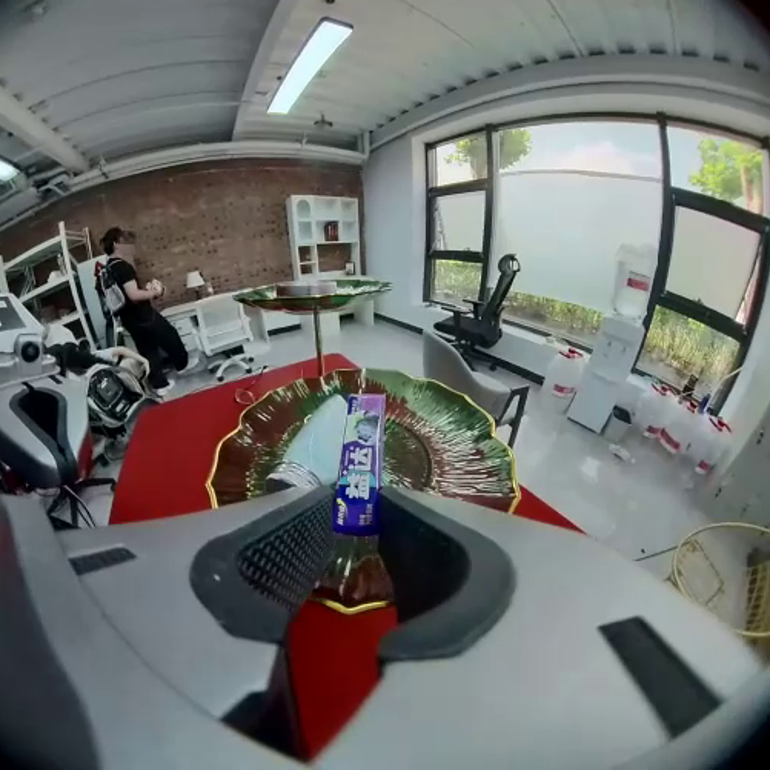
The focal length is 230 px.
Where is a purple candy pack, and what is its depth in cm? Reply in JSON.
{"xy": [355, 500], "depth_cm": 10.1}
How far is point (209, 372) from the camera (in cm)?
242.6
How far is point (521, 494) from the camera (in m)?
0.285
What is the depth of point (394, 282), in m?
3.352
